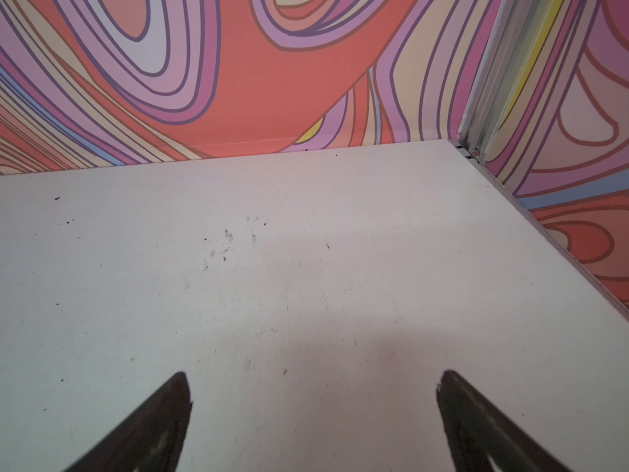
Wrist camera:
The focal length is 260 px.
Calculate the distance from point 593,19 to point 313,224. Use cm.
Approximately 32.5 cm

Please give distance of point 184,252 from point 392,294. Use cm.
Approximately 19.1 cm

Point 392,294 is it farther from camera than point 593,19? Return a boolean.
False

